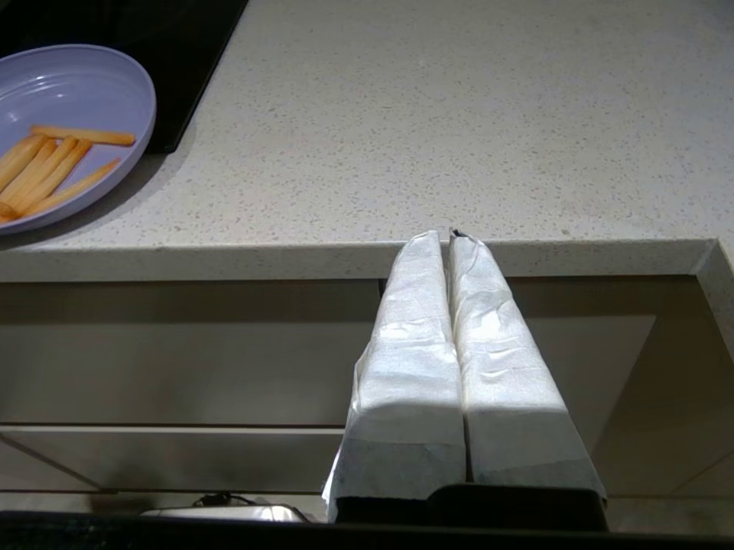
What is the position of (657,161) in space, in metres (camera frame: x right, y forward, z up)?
(0.199, 0.324, 0.078)

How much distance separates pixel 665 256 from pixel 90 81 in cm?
45.7

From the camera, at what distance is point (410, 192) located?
0.336 m

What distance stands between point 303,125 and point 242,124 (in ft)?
0.167

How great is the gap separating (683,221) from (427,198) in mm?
163

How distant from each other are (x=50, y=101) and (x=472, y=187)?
1.164ft

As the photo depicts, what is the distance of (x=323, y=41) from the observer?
456 millimetres

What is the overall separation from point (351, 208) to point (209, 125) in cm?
15.5

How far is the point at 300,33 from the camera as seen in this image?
0.469 m

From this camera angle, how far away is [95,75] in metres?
0.415

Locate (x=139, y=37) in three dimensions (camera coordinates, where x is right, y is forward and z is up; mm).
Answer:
(-217, 481, 227)

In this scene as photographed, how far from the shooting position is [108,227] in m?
0.348

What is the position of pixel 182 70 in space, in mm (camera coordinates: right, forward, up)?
(-161, 440, 180)

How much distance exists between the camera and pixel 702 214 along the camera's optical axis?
0.295 m

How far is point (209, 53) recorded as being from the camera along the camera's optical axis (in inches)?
17.81

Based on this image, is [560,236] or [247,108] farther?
[247,108]

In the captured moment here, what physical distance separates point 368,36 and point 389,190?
0.652ft

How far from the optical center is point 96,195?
1.096 feet

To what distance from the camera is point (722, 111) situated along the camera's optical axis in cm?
34.3

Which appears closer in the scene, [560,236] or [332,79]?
[560,236]
